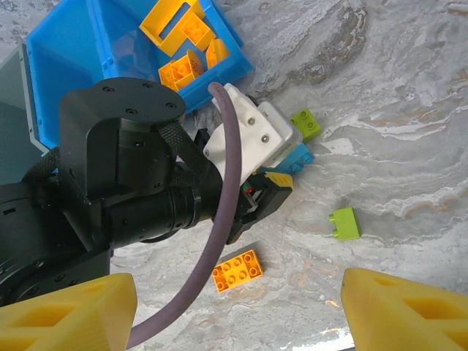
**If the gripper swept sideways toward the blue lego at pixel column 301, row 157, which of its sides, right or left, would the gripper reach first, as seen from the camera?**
left

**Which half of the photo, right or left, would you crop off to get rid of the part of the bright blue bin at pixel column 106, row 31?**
left

